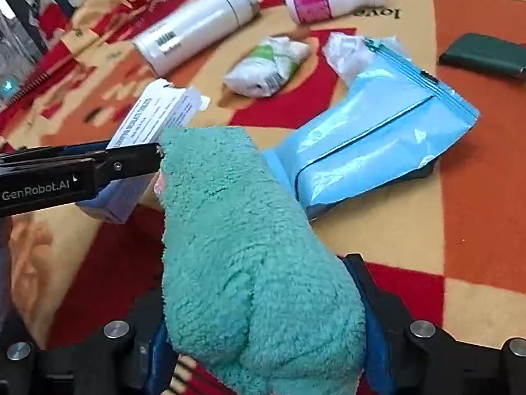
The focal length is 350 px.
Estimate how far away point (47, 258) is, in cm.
27.2
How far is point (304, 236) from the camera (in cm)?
9.2
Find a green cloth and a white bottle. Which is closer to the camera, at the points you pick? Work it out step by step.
Green cloth: at (260, 301), depth: about 7.8 cm
White bottle: at (313, 1), depth: about 33.6 cm
Compare the depths: 7.8 < 33.6
Closer: green cloth
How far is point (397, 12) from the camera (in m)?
0.321
